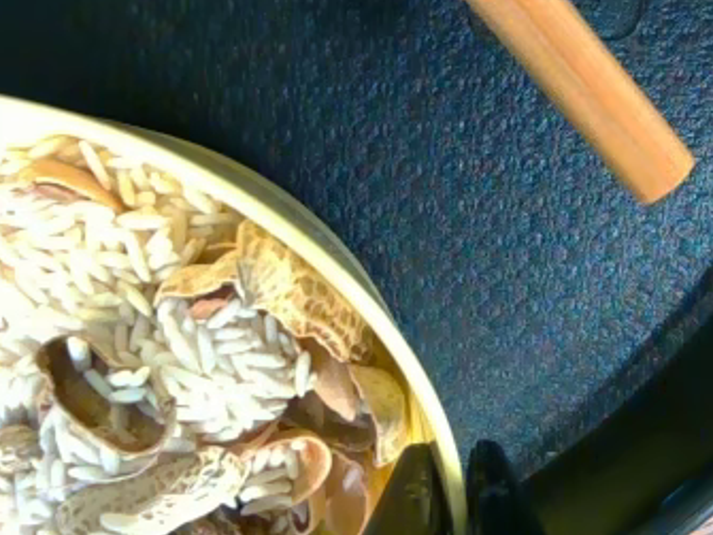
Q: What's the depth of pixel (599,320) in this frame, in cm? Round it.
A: 12 cm
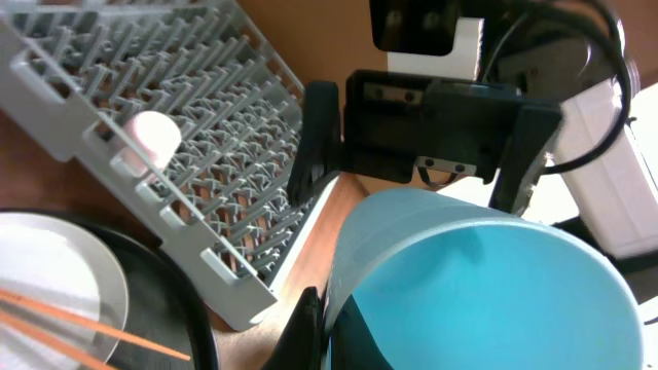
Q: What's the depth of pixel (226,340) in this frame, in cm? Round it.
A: 45 cm
